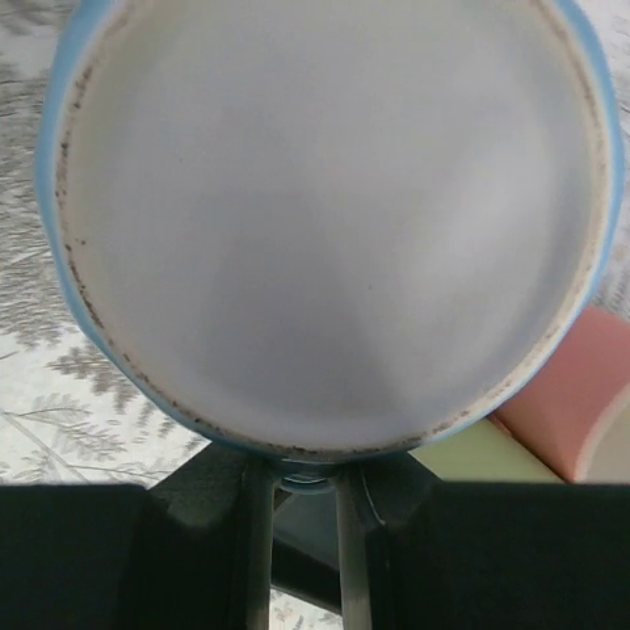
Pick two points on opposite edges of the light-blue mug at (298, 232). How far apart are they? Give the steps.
True size ≈ 7.6 cm
Endpoints: (47, 232), (612, 232)
Size in pixels = 612 − 47 = 565 px
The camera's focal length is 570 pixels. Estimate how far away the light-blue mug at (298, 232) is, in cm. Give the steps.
Depth = focal length × true size ÷ size in pixels = 570 × 7.6 ÷ 565 = 7.7 cm
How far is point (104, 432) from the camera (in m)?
0.254
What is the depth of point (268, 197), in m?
0.073
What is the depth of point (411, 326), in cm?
8.1
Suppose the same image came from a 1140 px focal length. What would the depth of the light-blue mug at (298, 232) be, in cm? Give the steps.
Depth = focal length × true size ÷ size in pixels = 1140 × 7.6 ÷ 565 = 15.3 cm
